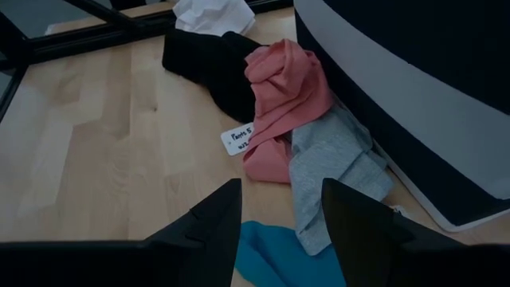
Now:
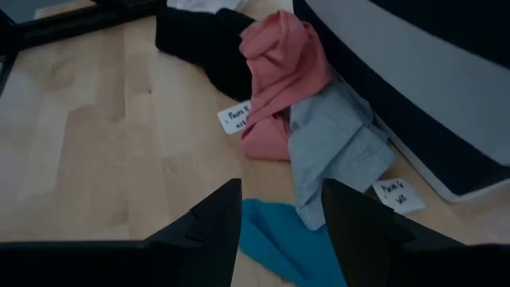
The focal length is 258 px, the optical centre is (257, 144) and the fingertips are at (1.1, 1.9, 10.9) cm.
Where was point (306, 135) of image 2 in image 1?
[306, 159]
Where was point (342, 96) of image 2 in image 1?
[342, 122]
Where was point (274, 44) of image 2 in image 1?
[278, 70]
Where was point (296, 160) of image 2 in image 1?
[297, 183]
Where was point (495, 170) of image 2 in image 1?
[490, 203]
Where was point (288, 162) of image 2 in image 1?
[288, 185]
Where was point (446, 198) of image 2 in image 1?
[444, 227]
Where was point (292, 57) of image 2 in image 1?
[295, 83]
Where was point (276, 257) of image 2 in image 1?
[275, 282]
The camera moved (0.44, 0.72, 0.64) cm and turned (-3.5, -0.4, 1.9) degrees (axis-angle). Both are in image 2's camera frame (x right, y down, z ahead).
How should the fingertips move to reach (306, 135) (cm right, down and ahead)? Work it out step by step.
In image 1: (306, 159)
Lens distortion: small
Without the rotation = (306, 159) rotated by (3.5, 0.4, -1.9) degrees = (308, 142)
Disparity in y = 142 - 135 = 7 px, too small to triangulate
Depth ≈ 26.3 cm
Right of the camera = (x - centre x) * depth / focal length = (306 - 257) * 26.3 / 258 = 5.0 cm
Down from the camera = (y - centre y) * depth / focal length = (135 - 144) * 26.3 / 258 = -0.9 cm
From the fingertips = (right, down, depth) - fingertips = (5.0, -0.9, 26.3) - (1.1, 1.9, 10.9) = (3.9, -2.8, 15.4) cm
If I closed now, would that point be between the fingertips? no
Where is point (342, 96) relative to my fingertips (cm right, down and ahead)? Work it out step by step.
In image 1: (342, 122)
Lens distortion: small
Without the rotation = (342, 122) rotated by (3.5, 0.4, -1.9) degrees = (344, 103)
Disparity in y = 103 - 96 = 7 px, too small to triangulate
Depth ≈ 30.0 cm
Right of the camera = (x - centre x) * depth / focal length = (342 - 257) * 30.0 / 258 = 9.9 cm
Down from the camera = (y - centre y) * depth / focal length = (96 - 144) * 30.0 / 258 = -5.6 cm
From the fingertips = (right, down, depth) - fingertips = (9.9, -5.6, 30.0) - (1.1, 1.9, 10.9) = (8.8, -7.5, 19.1) cm
If I closed now, would that point be between the fingertips? no
